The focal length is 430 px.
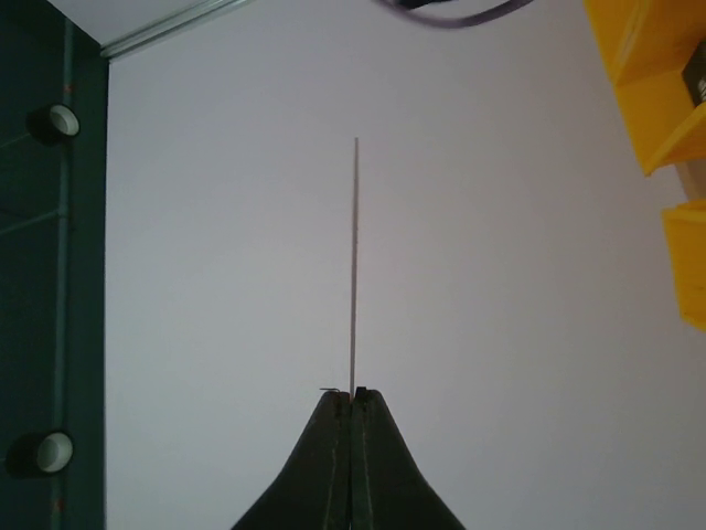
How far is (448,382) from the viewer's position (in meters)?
0.584

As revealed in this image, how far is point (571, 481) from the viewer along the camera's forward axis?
1.701ft

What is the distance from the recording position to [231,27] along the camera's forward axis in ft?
2.753

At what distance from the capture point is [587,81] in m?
0.610

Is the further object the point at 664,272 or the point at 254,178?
the point at 254,178

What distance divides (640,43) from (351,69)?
443mm

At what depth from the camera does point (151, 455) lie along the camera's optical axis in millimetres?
702

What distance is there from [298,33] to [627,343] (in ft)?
2.378

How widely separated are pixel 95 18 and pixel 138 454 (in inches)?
32.38

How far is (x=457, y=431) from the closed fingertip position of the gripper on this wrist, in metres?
0.529

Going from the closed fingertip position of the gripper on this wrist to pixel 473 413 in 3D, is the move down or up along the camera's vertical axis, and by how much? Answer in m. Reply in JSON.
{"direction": "down", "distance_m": 0.166}

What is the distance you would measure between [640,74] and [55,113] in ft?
6.936

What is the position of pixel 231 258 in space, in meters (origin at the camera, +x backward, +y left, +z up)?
(-0.731, 0.200, 0.005)

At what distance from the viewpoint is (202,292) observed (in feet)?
2.410

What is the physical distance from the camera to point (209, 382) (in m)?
0.696

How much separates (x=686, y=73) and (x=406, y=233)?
366 mm

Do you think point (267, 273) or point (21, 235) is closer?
point (267, 273)

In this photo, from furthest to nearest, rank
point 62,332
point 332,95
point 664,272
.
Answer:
point 62,332 → point 332,95 → point 664,272

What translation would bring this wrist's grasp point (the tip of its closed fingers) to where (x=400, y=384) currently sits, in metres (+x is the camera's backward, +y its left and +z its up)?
(-0.507, -0.071, -0.138)

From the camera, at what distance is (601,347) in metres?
0.538

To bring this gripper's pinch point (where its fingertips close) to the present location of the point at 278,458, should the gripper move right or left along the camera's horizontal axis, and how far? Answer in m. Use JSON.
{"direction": "left", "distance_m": 0.106}

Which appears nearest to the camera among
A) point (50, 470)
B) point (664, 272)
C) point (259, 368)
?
point (664, 272)

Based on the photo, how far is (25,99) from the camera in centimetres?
196.8

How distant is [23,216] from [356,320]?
6.579 feet

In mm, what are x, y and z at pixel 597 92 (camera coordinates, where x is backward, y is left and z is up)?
(-603, -349, 239)

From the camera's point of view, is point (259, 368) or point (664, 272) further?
point (259, 368)

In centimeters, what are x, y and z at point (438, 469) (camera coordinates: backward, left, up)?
(-56.6, -11.7, -27.4)
